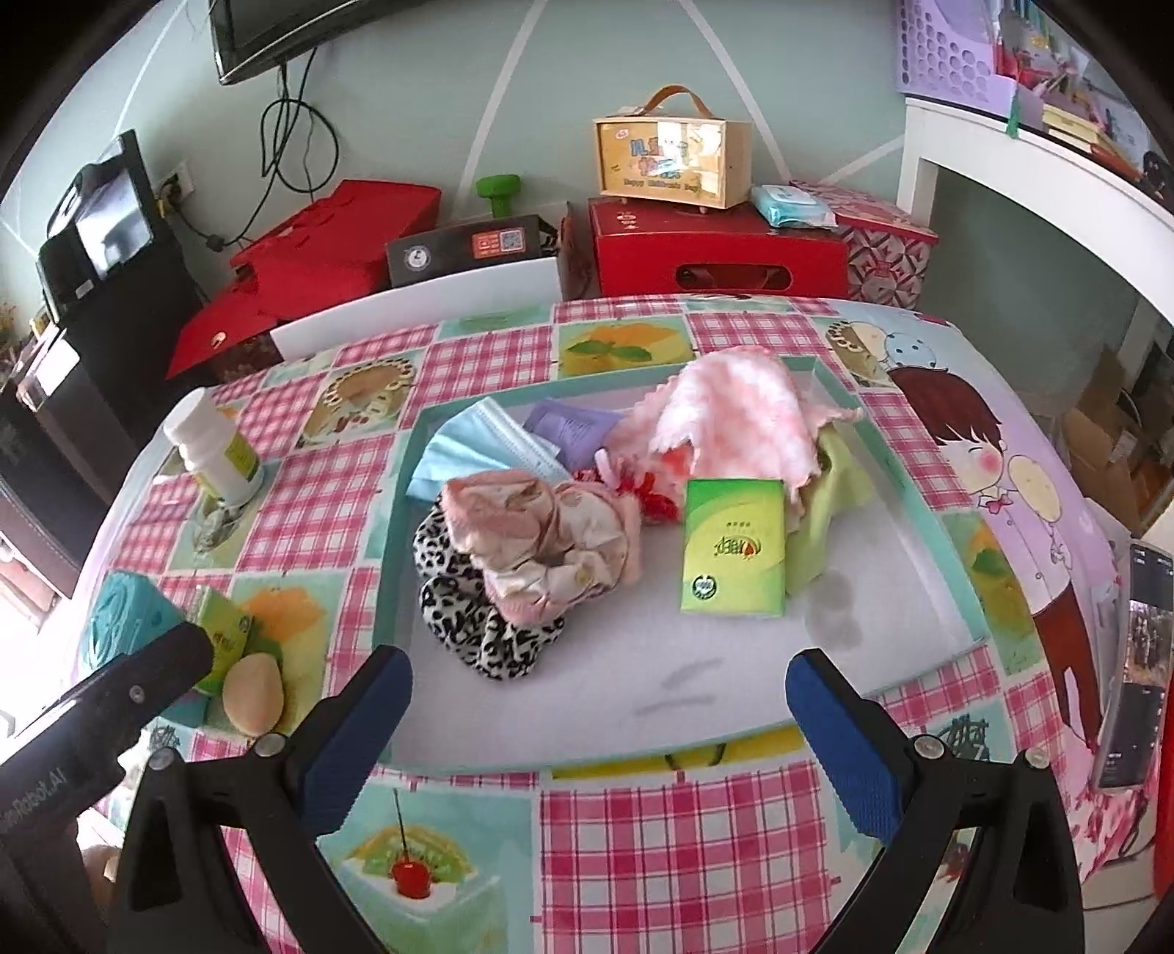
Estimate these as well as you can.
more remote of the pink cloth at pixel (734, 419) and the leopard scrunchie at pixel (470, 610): pink cloth
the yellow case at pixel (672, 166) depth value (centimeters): 47
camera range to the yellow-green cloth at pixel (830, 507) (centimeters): 20
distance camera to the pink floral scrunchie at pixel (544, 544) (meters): 0.19
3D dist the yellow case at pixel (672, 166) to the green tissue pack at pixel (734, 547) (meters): 0.56
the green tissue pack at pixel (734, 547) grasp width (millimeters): 47
